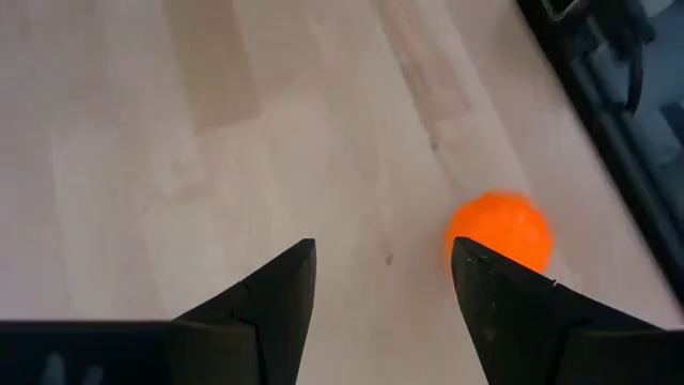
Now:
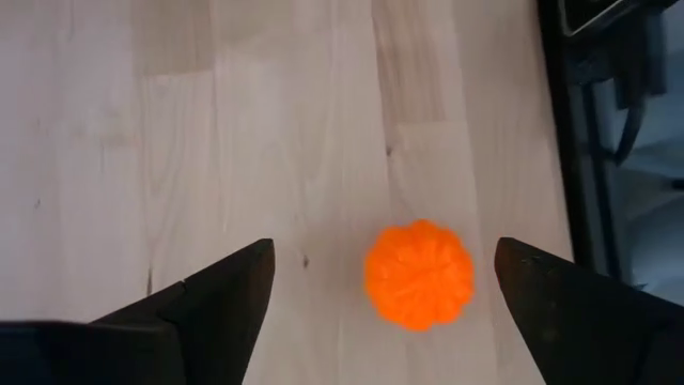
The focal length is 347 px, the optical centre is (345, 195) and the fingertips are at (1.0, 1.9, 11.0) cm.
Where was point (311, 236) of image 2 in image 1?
[388, 235]
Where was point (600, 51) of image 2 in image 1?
[587, 23]
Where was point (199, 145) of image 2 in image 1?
[265, 179]
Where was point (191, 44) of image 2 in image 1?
[239, 98]
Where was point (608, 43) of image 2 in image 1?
[593, 16]
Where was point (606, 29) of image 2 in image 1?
[588, 5]
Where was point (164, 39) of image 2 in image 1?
[214, 98]
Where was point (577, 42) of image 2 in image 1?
[566, 23]
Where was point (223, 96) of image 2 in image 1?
[277, 134]
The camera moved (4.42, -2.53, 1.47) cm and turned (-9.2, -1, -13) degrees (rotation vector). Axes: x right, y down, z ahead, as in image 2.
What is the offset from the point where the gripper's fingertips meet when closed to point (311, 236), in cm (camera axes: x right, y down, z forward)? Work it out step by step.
Same point in image 1: (388, 235)
Lens distortion: small
With the camera's turn undone = (388, 235) rotated by (9.2, 1, 13) degrees = (390, 189)
Disparity in x = 390 - 311 = 79 px
Pixels from centre = 390 - 345 = 45 px
Depth = (focal length * move right - pixels from centre * move ahead) / disparity = (347 * 4.42 - 45 * 1.47) / 79 = (1533.74 - 66.15) / 79 = 1467.59 / 79 = 18.6 cm
Right of the camera = (x - centre x) * depth / focal length = (311 - 345) * 18.6 / 347 = -1.8 cm
Down from the camera = (y - centre y) * depth / focal length = (236 - 195) * 18.6 / 347 = 2.2 cm
Offset = (right, down, depth) - fingertips = (-1.8, 2.2, 18.6) - (1.0, 1.9, 11.0) = (-2.8, 0.3, 7.6) cm
Between the fingers? no
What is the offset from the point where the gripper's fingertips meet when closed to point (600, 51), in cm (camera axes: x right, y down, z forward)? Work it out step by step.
Same point in image 1: (587, 23)
Lens distortion: small
With the camera's turn undone = (587, 23) rotated by (9.2, 1, 13) degrees = (660, 13)
Disparity in x = 660 - 600 = 60 px
Pixels from centre = 660 - 345 = 315 px
Depth = (focal length * move right - pixels from centre * move ahead) / disparity = (347 * 4.42 - 315 * 1.47) / 60 = (1533.74 - 463.05) / 60 = 1070.69 / 60 = 17.8 cm
Right of the camera: about 13.3 cm
Down from the camera: about -7.5 cm
Offset = (right, down, depth) - fingertips = (13.3, -7.5, 17.8) - (1.0, 1.9, 11.0) = (12.3, -9.4, 6.8) cm
Between the fingers? no
